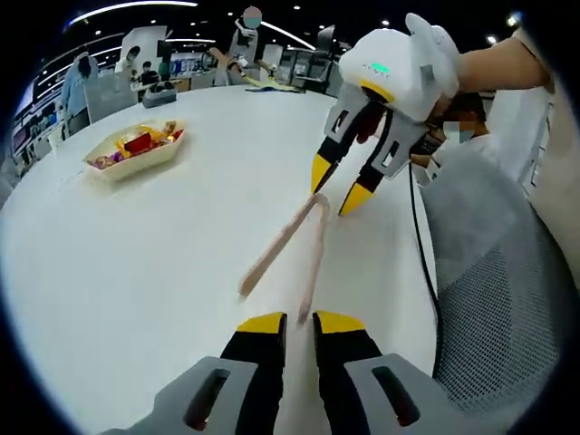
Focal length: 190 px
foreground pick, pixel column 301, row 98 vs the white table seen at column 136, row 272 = white table seen at column 136, row 272
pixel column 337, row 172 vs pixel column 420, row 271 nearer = pixel column 420, row 271
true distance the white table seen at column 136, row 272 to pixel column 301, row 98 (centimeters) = 110.6
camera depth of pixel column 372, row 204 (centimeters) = 25.1
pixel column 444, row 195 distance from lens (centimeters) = 28.4
